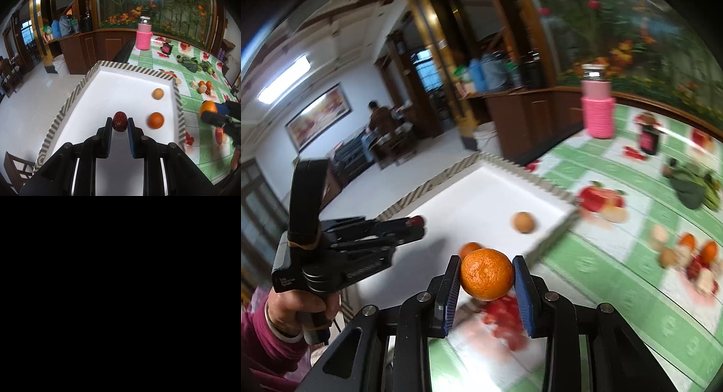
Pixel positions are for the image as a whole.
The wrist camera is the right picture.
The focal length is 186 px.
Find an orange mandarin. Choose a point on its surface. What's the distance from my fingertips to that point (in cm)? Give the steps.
Where the fingertips would meet: at (485, 265), depth: about 12.9 cm
Orange mandarin: at (486, 274), depth: about 10.3 cm
Ahead = object depth - fingertip depth = 10.3 - 12.9 = -2.6 cm
Right of the fingertips: about 0.1 cm
Down from the fingertips: about -0.2 cm
Straight-line distance = sqrt(ahead^2 + right^2 + down^2) = sqrt((-2.6)^2 + 0.1^2 + (-0.2)^2) = 2.6 cm
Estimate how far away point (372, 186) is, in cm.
266.8
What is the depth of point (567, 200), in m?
0.220
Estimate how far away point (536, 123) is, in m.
1.316
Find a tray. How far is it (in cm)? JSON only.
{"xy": [482, 192], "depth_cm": 31.1}
